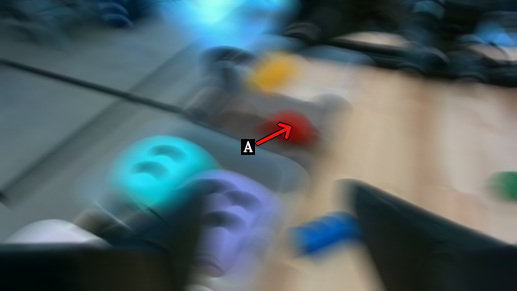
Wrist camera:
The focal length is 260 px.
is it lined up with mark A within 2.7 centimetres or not No.
